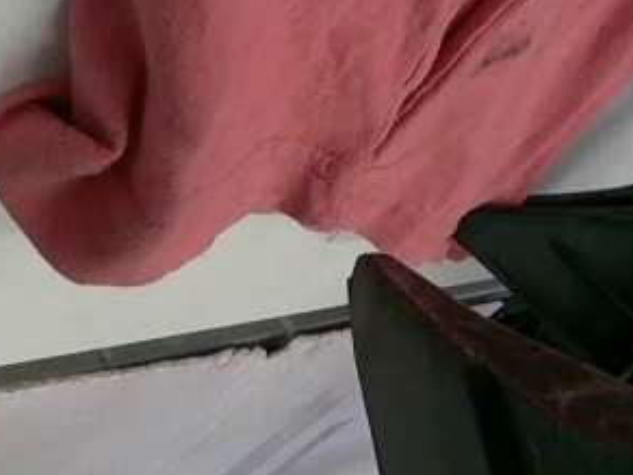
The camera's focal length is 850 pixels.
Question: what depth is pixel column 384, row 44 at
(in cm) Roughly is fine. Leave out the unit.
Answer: 20

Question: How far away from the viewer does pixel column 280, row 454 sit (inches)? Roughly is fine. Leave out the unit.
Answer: 21

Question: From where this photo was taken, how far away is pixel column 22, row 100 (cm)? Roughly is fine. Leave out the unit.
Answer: 15

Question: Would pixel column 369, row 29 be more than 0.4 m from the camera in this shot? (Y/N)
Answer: N

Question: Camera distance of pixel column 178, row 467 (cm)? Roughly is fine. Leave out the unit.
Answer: 42

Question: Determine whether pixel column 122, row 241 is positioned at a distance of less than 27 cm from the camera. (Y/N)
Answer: Y

